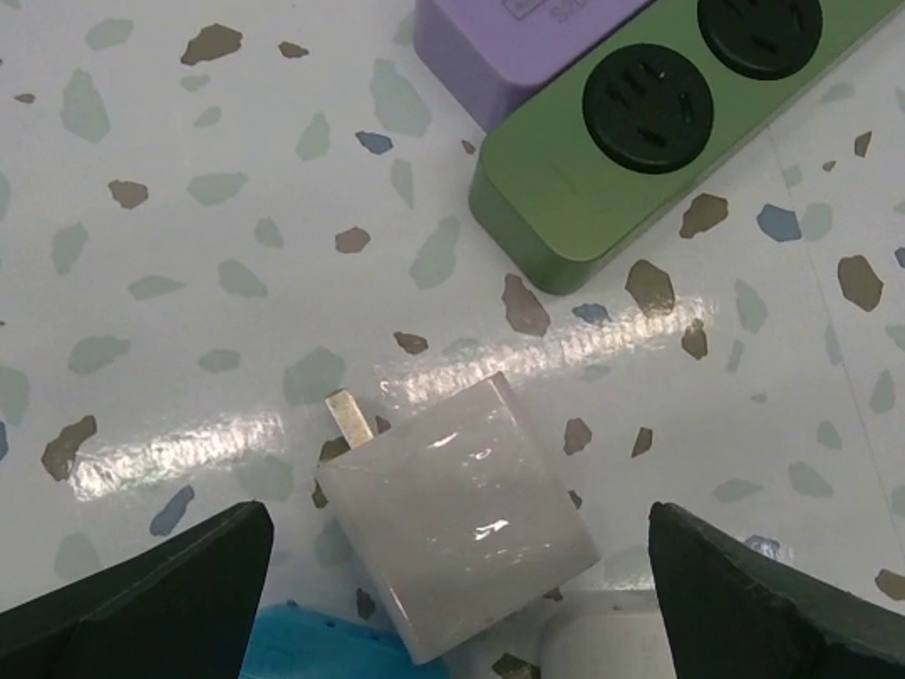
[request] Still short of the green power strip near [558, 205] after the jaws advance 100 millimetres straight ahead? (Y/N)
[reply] N
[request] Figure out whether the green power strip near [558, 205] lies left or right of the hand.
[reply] Right, no doubt.
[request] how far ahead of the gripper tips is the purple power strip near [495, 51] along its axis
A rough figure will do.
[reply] The purple power strip near [495, 51]: 4 inches.
